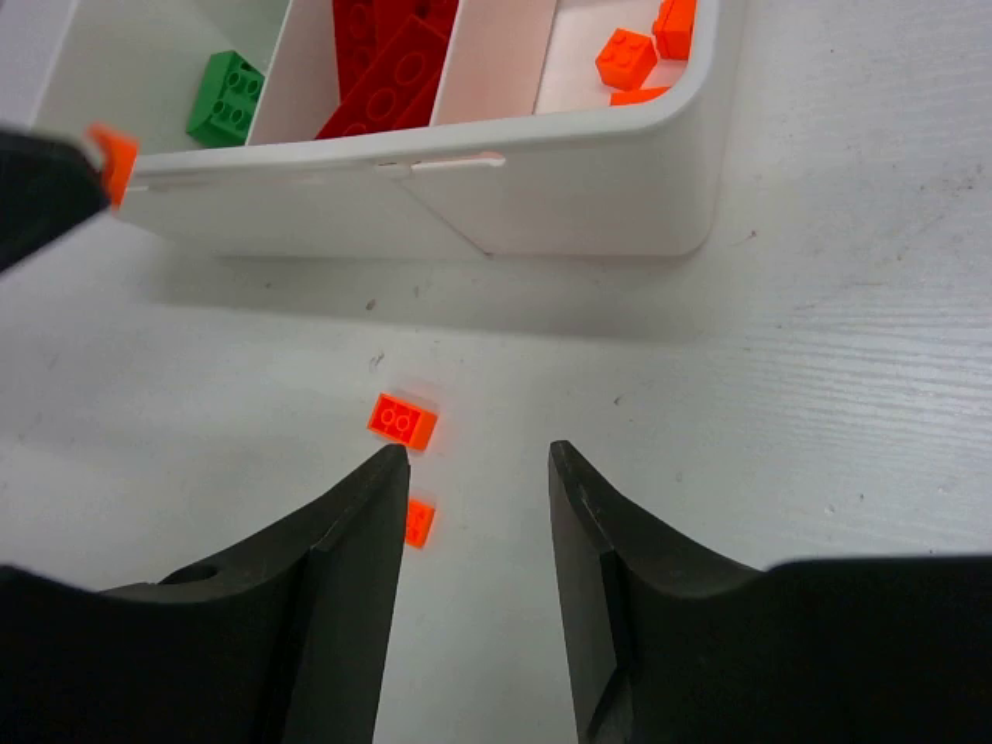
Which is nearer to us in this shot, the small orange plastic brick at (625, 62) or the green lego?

The small orange plastic brick

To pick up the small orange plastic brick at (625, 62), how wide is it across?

2 centimeters

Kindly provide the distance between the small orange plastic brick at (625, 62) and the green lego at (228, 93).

21 centimeters

